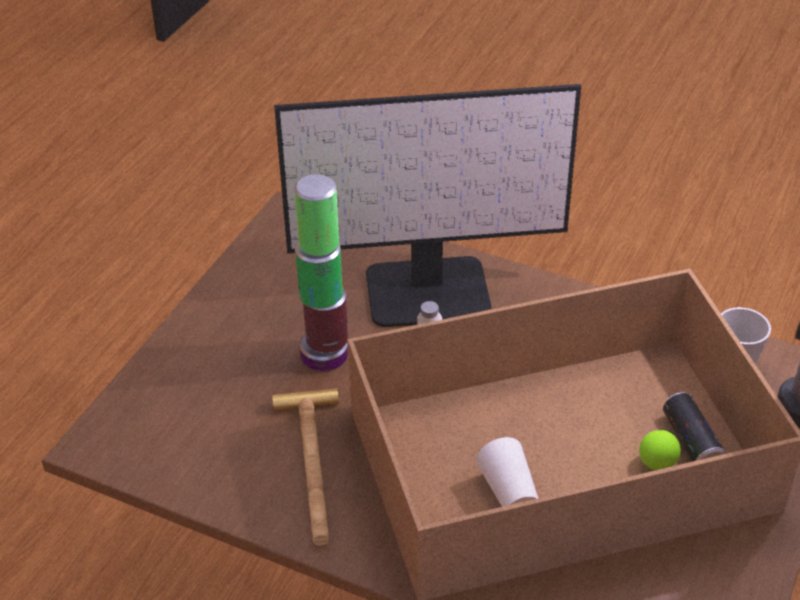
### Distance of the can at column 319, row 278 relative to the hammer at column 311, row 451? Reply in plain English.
Straight-line distance, the hammer at column 311, row 451 to the can at column 319, row 278: 28 centimeters.

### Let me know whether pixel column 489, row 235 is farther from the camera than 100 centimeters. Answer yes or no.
Yes.

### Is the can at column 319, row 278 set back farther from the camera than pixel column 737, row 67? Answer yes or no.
No.

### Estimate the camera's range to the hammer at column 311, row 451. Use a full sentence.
From where the picture was taken, the hammer at column 311, row 451 is about 218 centimeters away.

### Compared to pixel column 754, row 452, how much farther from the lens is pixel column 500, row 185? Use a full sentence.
Depth-wise, pixel column 500, row 185 exceeds pixel column 754, row 452 by 35 centimeters.

